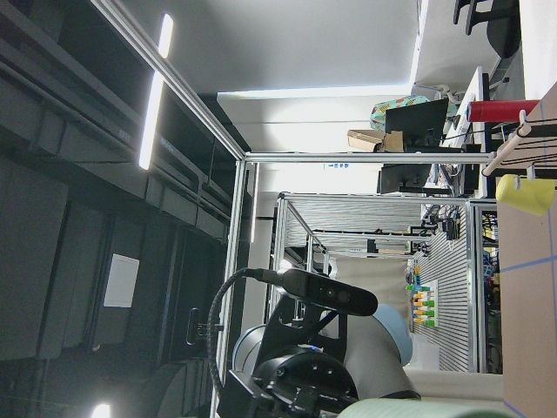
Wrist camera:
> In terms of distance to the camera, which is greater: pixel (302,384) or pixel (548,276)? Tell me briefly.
Pixel (548,276), I'd say.
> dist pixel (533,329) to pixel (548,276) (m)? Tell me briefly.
0.170 m
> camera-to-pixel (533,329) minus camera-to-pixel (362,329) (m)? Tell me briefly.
Just about 0.608 m.
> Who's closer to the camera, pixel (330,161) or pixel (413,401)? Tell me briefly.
The closer one is pixel (413,401).
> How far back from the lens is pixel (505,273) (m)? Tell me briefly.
1.253 m from the camera.
